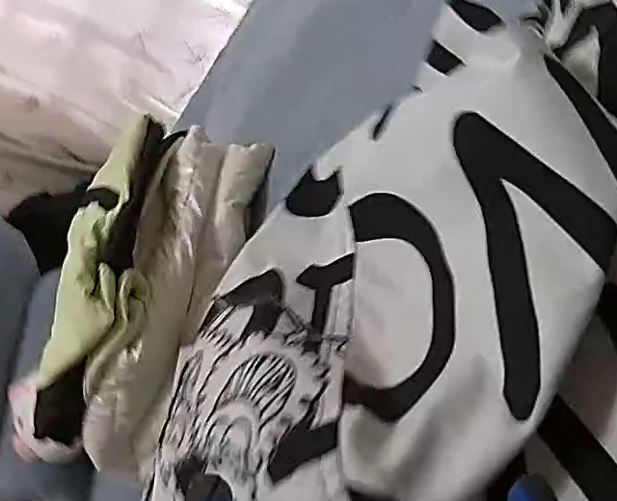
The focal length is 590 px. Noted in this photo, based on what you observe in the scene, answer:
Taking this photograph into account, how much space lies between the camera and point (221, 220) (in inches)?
21.35

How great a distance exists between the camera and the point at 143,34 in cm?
134.6

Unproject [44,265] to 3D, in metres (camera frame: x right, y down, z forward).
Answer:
(-0.644, 0.020, 1.343)

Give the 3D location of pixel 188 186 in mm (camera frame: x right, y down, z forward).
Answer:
(-114, -62, 553)

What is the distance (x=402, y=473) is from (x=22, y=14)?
4.898ft

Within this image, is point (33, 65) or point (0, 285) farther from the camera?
point (33, 65)

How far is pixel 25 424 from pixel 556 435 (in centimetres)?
96.6

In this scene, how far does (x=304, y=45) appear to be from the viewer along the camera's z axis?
26.03 inches

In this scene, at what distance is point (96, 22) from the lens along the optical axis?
1.313 m

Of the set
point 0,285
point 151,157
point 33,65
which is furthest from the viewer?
point 33,65

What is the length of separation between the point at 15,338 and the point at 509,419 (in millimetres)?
1200

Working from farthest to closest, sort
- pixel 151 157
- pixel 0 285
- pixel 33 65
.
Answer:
pixel 33 65 > pixel 0 285 > pixel 151 157

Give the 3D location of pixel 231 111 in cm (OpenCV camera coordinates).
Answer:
(-11.9, -21.4, 88.5)

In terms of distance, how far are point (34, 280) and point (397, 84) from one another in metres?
1.118

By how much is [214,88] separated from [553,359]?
1139mm

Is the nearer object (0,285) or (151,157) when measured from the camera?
(151,157)

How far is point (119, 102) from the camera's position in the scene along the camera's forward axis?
4.818 feet

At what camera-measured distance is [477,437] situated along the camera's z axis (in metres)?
0.147

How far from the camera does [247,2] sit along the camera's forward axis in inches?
51.41

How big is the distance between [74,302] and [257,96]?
0.391 metres

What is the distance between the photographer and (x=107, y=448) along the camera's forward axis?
566mm

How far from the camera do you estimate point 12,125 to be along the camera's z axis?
1.473 meters
